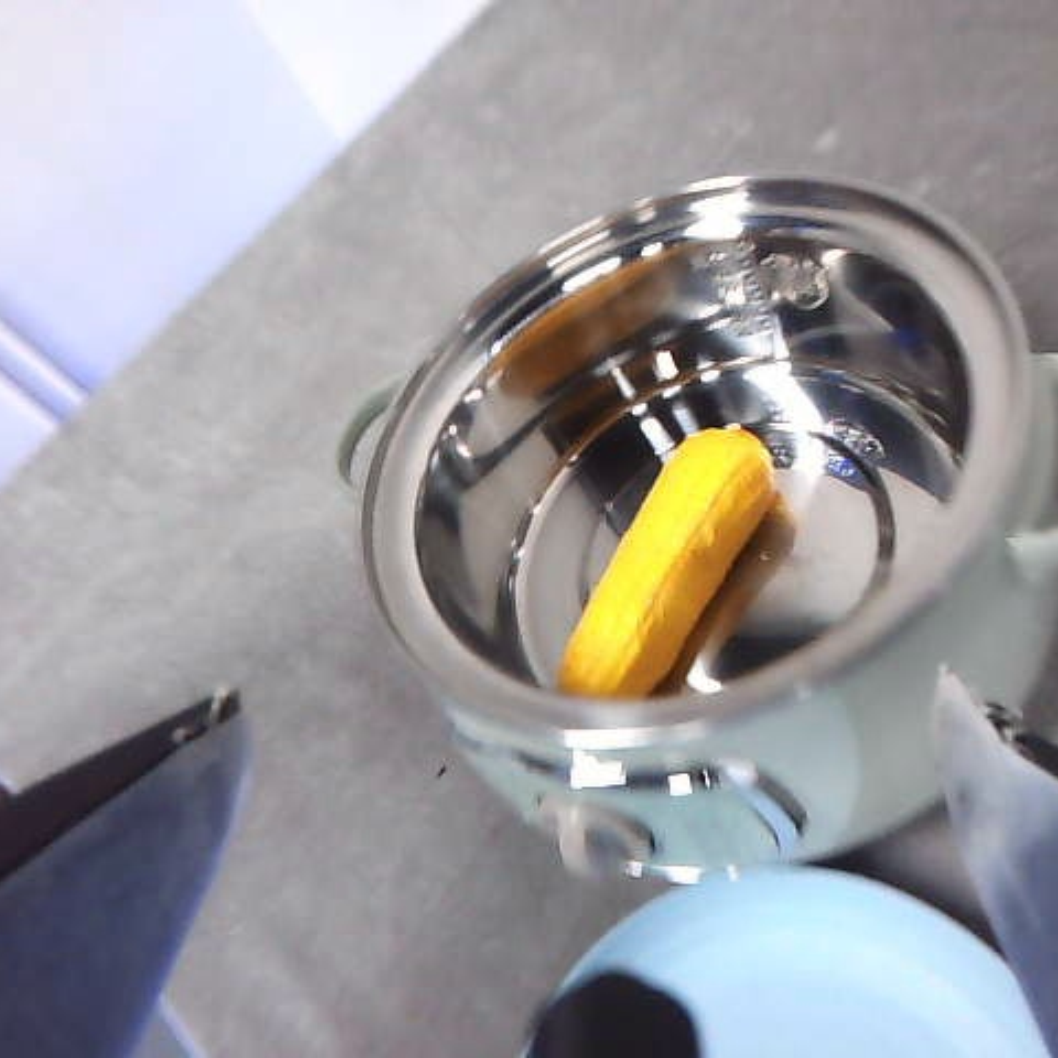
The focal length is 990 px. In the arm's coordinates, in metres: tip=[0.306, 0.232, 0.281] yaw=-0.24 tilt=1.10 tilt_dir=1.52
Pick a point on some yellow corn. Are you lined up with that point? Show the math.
Yellow corn: at (668, 563)
Spot straight below the gripper: below the image
Gap right in the image ≈ -0.033 m
Gap up in the image ≈ 0.159 m
Image right, in the arm's axes = (cos(yaw), sin(yaw)) = (cos(-0.24), sin(-0.24)) = (0.971, -0.238)
Image up, in the arm's axes = (-sin(yaw), cos(yaw)) = (0.238, 0.971)
Move = gap right × image right + gap up × image up = -0.033 × (0.971, -0.238) + 0.159 × (0.238, 0.971) = (0.006, 0.162) m
Goal = tip + move = (0.306, 0.232) + (0.006, 0.162) = (0.312, 0.394) m
Length of the move = √(0.006² + 0.162²) = 0.162 m
Lined up (within 0.02 m)? 0.162 ≥ 0.02, so no
